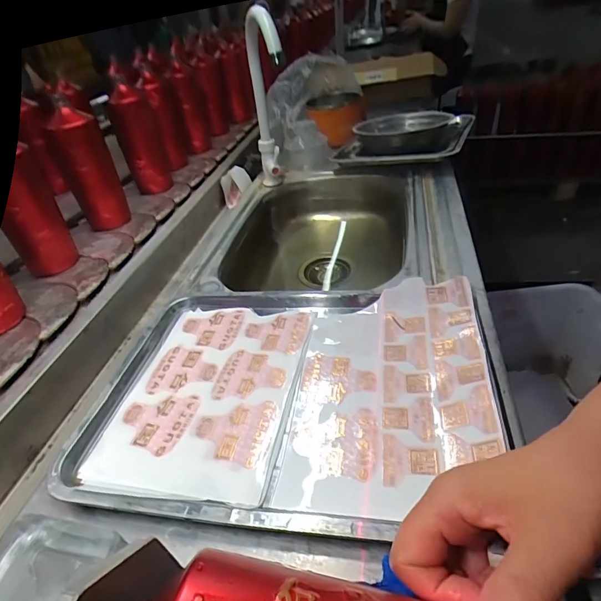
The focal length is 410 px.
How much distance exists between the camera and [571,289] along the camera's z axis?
1.089m

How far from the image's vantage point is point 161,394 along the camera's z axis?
433 mm

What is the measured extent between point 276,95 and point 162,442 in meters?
0.852

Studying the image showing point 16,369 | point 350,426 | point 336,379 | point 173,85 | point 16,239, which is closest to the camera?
point 350,426

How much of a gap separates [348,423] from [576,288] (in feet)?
3.286

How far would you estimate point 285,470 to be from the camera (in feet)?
1.129

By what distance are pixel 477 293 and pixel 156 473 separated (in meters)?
0.392

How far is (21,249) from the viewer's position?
1.976 ft

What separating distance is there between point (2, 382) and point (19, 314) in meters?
0.129

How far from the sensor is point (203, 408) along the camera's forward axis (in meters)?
0.409

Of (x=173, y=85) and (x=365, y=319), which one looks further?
(x=173, y=85)

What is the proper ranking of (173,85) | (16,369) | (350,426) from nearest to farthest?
(350,426), (16,369), (173,85)

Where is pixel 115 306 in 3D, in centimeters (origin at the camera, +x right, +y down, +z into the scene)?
(-24.3, 0.8, 53.9)

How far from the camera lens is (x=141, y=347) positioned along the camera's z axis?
18.98 inches

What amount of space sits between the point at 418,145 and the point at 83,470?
2.607 ft

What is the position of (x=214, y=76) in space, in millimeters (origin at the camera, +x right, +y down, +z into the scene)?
(-217, -562, 1031)

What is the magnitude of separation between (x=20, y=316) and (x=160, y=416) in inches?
11.25

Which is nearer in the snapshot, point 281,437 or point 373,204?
point 281,437

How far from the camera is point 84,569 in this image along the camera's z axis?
26.6cm

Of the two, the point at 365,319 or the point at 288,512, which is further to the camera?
the point at 365,319

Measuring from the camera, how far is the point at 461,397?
0.359m

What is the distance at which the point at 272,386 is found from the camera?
42.1cm

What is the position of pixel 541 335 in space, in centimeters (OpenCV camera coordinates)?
(68.9, 9.9, 117.1)
